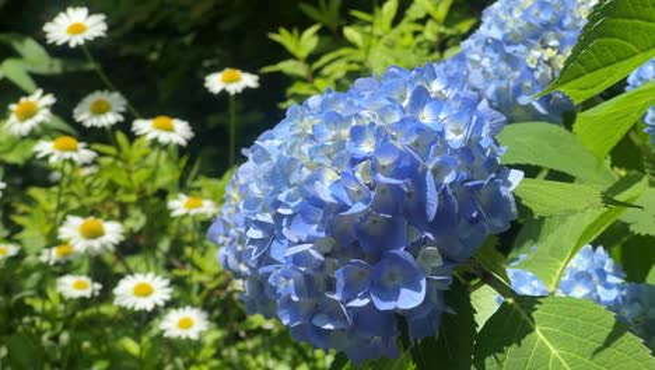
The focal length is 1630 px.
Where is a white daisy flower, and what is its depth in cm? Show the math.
Location: (74, 27)
Edges: (45, 31), (105, 23)
Size in pixels = √((105 - 45)² + (31 - 23)²) = 61 px
Physical size ≈ 5.2 cm
Distance = focal length × physical size / size in pixels = 1630 × 5.2 / 61 = 139.0 cm
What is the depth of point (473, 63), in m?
1.07
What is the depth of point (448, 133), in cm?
79.5
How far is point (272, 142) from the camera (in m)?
0.82
